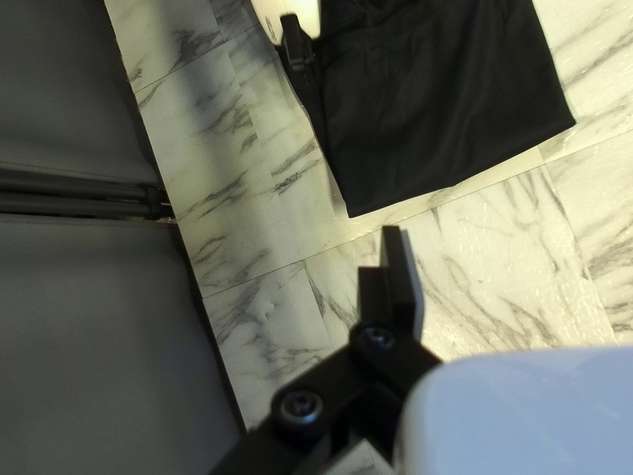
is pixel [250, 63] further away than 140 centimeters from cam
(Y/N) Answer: N
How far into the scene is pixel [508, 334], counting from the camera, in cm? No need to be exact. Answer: 52 centimeters
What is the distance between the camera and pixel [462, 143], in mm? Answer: 519 millimeters
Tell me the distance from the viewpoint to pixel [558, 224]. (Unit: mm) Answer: 505 millimeters
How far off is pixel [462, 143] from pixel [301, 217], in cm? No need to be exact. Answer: 22 centimeters
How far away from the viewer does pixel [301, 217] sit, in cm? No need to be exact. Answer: 61 centimeters
